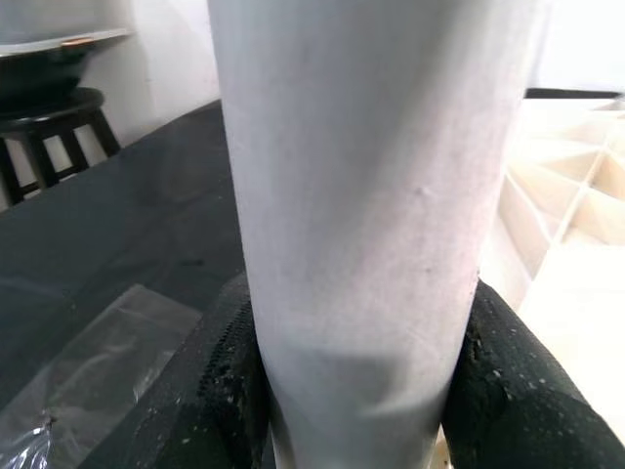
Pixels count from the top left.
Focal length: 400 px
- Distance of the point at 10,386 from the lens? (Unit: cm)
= 20
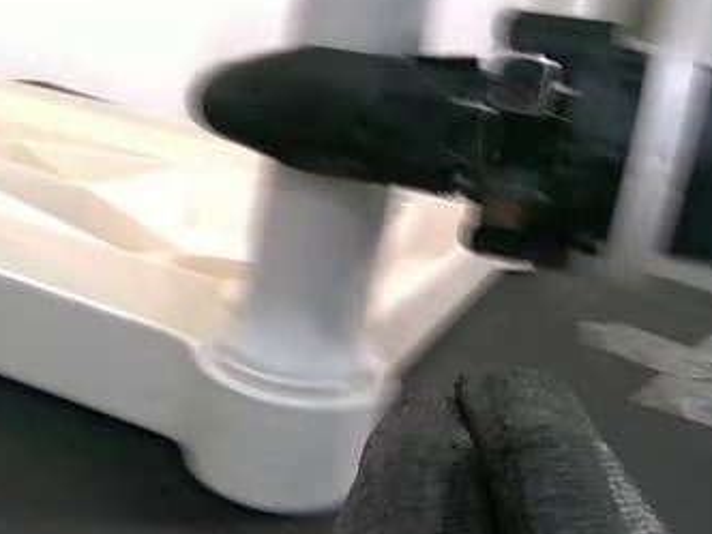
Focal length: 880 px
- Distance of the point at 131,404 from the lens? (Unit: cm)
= 27
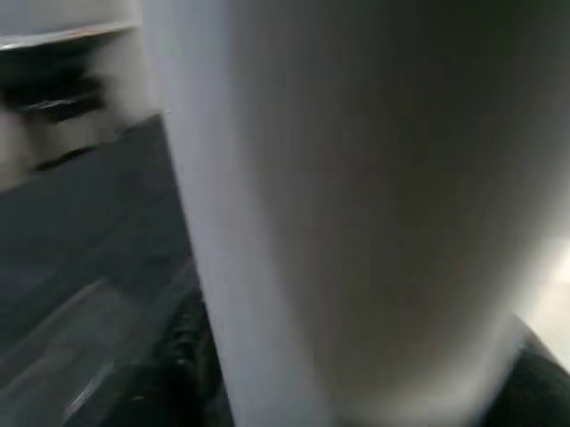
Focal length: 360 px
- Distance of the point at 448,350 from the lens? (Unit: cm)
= 6
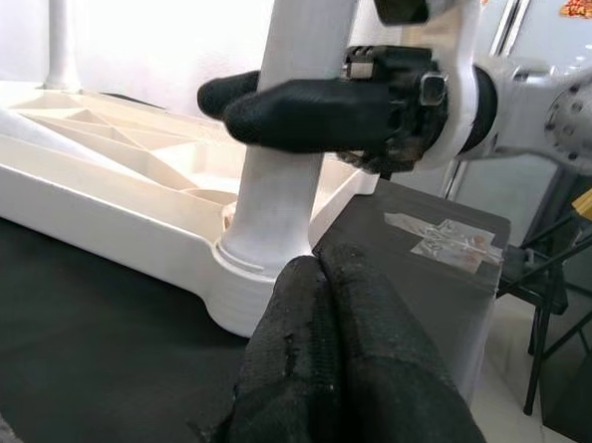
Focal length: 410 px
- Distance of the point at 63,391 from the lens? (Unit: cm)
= 17
